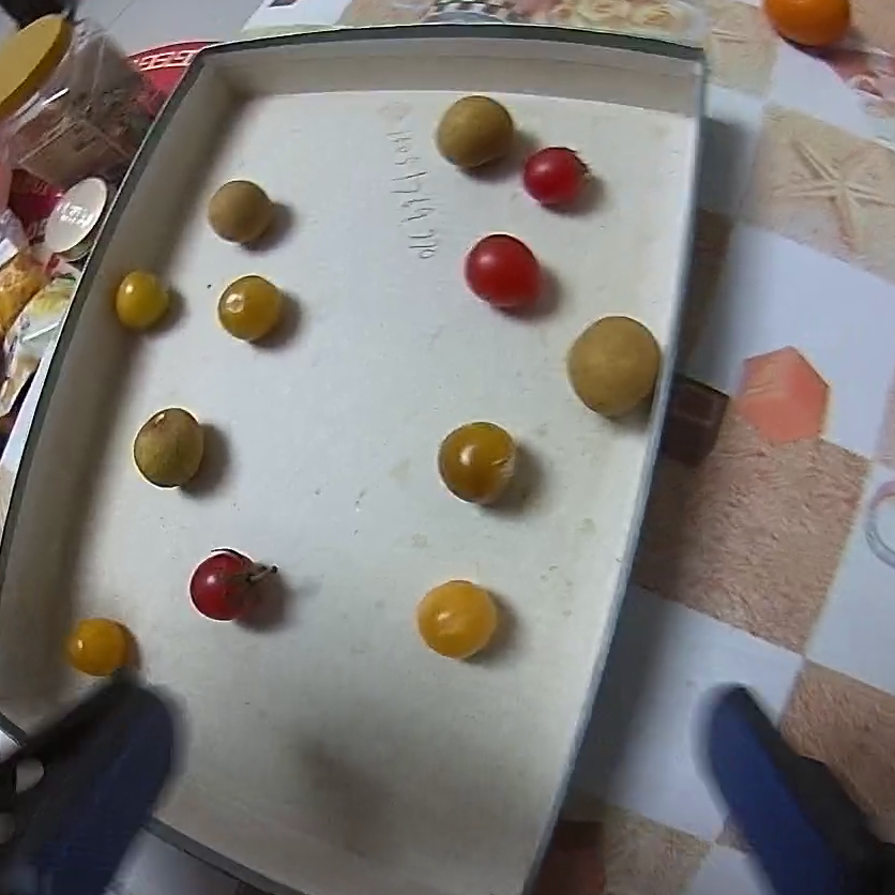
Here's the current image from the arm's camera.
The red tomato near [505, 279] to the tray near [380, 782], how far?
About 6.2 inches.
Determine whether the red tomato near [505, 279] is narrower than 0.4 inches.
No.
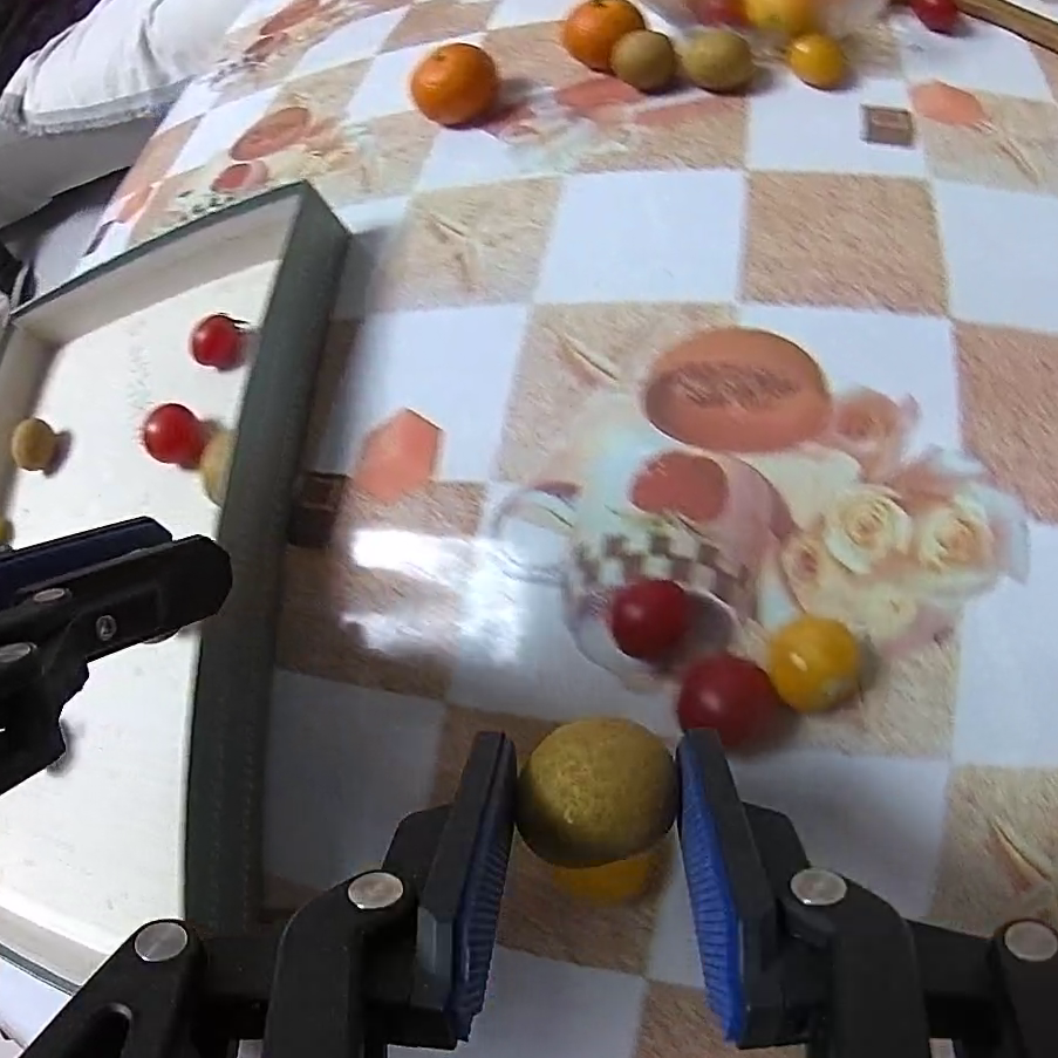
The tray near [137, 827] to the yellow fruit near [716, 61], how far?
About 13.7 inches.
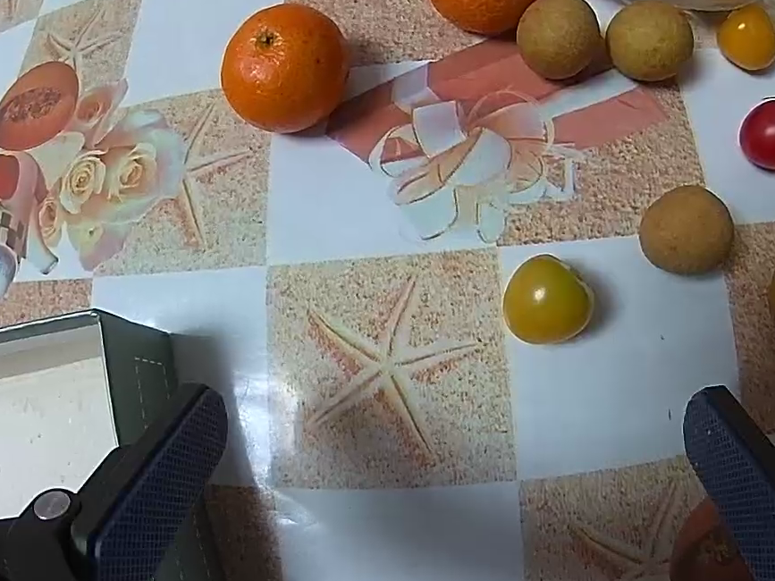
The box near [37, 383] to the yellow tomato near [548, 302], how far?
About 6.5 inches.
